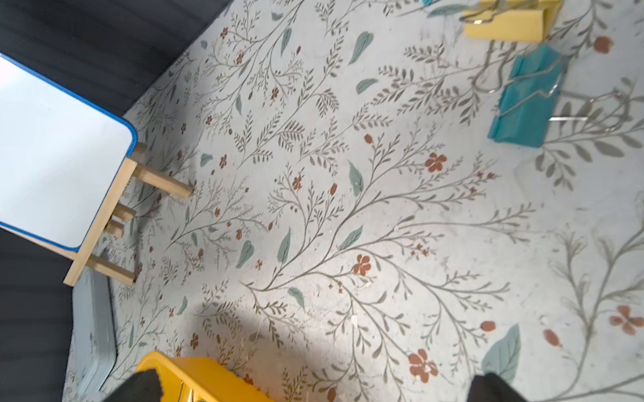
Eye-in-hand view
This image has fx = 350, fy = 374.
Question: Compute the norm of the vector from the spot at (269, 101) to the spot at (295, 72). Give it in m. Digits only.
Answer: 0.045

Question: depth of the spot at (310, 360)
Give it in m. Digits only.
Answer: 0.290

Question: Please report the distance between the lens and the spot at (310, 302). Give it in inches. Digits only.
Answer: 11.9

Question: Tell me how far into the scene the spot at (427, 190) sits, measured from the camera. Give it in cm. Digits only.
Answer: 25.0

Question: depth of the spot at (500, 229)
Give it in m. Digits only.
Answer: 0.214

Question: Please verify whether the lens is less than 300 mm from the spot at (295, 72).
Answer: No

